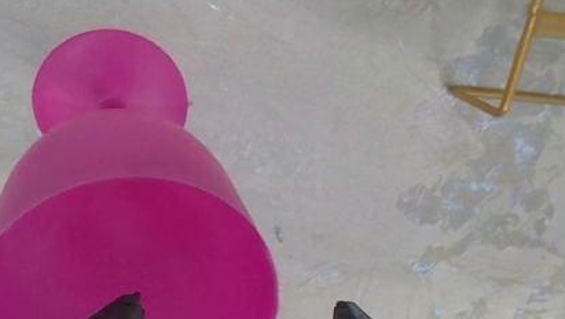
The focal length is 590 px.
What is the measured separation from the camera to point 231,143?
325 millimetres

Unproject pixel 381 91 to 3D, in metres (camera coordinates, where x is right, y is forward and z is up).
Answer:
(0.055, 0.338, 0.037)

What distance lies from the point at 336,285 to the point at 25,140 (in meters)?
0.21

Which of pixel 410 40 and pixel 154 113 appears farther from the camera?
pixel 410 40

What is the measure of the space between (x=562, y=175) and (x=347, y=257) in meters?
0.16

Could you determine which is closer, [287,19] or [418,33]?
[287,19]

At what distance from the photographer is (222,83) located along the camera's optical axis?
31.0cm

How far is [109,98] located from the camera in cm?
29.1

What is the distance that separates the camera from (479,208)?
15.55 inches

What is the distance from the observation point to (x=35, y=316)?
150 millimetres

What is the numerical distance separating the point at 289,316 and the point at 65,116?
0.20 m

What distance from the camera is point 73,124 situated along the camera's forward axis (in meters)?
0.17

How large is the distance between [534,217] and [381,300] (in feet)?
0.40

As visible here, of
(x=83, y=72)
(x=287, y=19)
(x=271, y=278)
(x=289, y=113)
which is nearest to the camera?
(x=271, y=278)

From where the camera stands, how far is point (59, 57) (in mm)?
280

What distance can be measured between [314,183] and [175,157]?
0.661ft

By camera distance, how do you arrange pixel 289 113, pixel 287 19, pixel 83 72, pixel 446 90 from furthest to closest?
pixel 446 90, pixel 289 113, pixel 287 19, pixel 83 72

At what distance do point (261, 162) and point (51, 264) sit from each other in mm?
196

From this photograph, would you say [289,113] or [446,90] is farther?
[446,90]

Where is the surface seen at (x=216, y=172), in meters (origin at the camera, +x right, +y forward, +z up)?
(-0.018, 0.164, -0.004)

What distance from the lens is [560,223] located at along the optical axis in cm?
42.3

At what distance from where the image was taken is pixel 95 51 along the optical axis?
11.14 inches

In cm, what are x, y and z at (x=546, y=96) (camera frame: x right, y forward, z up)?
(16.2, 36.9, 3.8)
